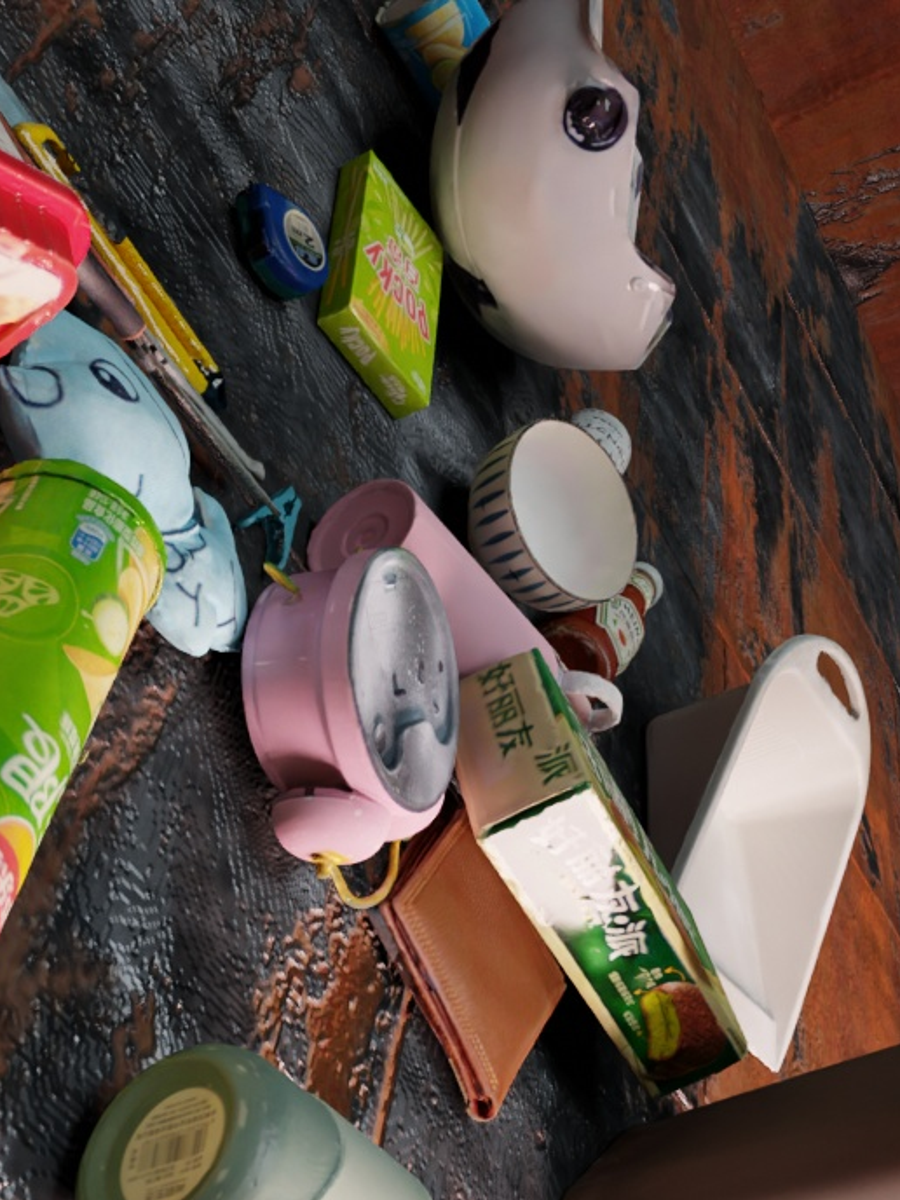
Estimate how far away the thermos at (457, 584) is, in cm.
83.7
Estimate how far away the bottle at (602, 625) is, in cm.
105.6
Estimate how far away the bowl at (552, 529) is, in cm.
97.4
